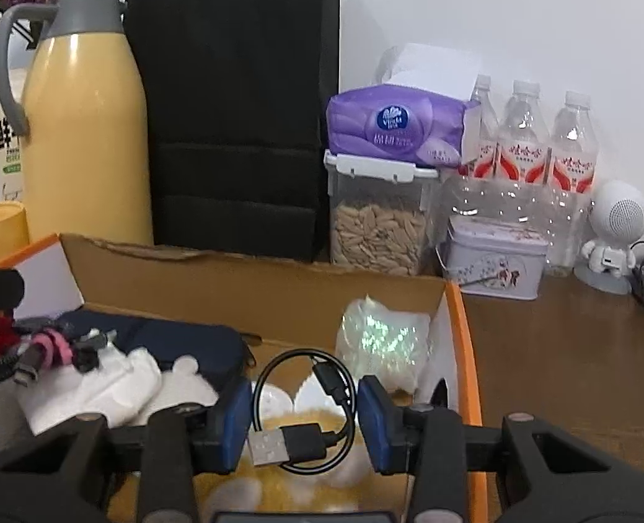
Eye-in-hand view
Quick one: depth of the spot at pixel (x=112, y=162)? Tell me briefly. Roughly 397 millimeters.
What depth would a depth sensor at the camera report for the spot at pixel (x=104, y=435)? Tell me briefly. Roughly 81 millimeters.
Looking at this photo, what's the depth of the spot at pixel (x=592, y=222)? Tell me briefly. That's 500 millimeters.
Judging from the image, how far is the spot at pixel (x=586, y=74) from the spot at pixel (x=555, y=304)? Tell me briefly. It's about 290 millimeters.
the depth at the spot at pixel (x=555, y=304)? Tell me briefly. Close to 446 millimeters.
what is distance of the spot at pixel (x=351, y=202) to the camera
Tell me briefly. Approximately 463 millimeters.
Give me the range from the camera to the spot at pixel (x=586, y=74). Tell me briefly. About 470 millimeters.
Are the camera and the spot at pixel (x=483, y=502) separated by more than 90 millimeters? Yep.
